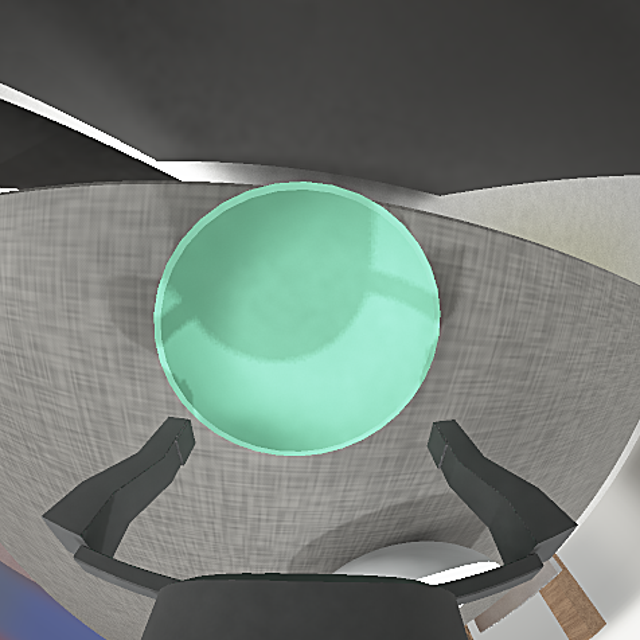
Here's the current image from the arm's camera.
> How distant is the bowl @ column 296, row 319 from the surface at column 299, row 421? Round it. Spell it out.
five centimetres
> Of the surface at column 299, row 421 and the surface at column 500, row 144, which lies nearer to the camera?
the surface at column 299, row 421
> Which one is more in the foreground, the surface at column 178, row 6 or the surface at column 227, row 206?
the surface at column 227, row 206
